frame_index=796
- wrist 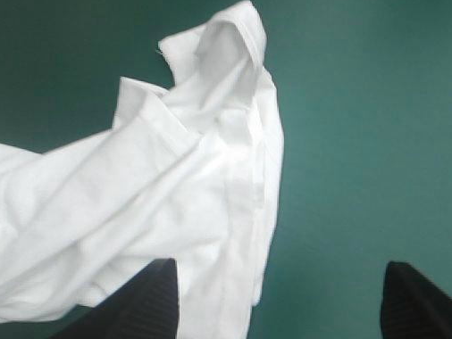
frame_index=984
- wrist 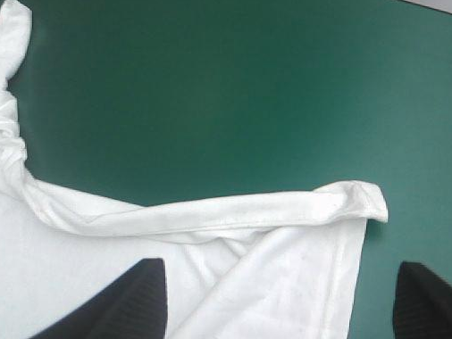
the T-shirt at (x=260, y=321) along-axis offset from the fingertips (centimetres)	17
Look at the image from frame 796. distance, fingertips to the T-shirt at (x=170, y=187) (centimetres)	26
